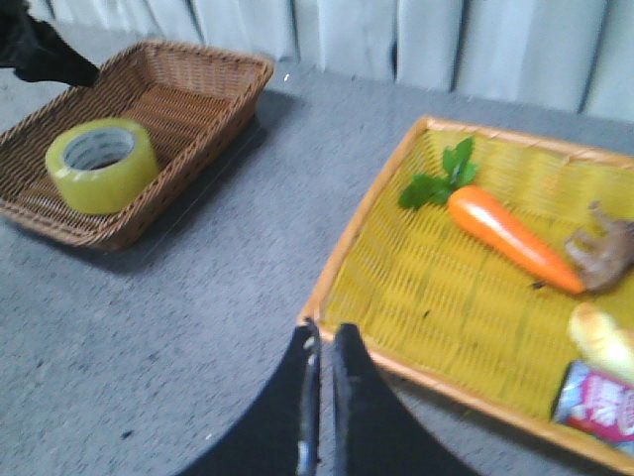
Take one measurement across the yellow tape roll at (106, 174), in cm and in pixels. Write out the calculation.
Physical size ≈ 10.9 cm
Edges: (57, 188), (150, 142)
Size in the image = sqrt((150 - 57)^2 + (188 - 142)^2) = 104 px
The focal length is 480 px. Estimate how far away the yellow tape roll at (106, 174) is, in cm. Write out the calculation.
Depth = focal length * physical size / size in the image = 480 * 10.9 / 104 = 50.3 cm
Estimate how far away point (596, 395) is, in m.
0.327
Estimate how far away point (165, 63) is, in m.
0.707
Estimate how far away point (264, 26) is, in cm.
73.8
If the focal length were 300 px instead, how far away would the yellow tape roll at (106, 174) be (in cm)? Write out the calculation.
Depth = focal length * physical size / size in the image = 300 * 10.9 / 104 = 31.4 cm
